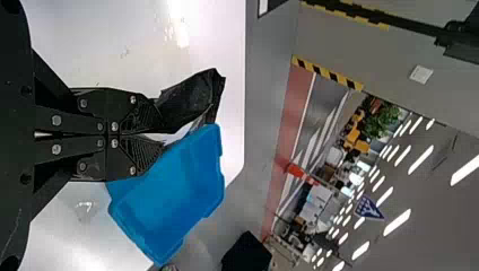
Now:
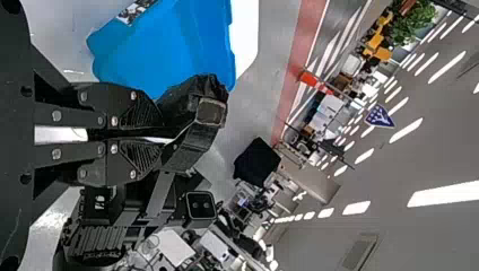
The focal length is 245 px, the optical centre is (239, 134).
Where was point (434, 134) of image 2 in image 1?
[425, 227]
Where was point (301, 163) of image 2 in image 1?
[294, 259]
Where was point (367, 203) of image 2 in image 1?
out of view
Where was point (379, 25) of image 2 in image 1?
[354, 121]
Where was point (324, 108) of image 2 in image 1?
[313, 198]
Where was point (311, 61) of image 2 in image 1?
[296, 154]
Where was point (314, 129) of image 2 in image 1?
[305, 219]
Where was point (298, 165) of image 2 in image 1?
[291, 262]
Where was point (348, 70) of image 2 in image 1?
[332, 161]
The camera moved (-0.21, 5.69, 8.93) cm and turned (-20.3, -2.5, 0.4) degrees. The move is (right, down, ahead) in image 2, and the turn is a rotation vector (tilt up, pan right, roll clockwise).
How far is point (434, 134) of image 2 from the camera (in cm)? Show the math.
Match in image 1: (425, 227)
Lens distortion: small
Corrected for the turn = (425, 227) rotated by (20.3, 2.5, -0.4) degrees = (430, 136)
Shift in x = 430 − 434 = -4 px, too small to triangulate
Depth by eye ≈ 416.1 cm
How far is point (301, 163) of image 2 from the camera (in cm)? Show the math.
Match in image 1: (294, 259)
Lens distortion: small
Corrected for the turn = (294, 259) rotated by (20.3, 2.5, -0.4) degrees = (300, 163)
Shift in x = 300 − 301 = -1 px, too small to triangulate
Depth by eye ≈ 765.0 cm
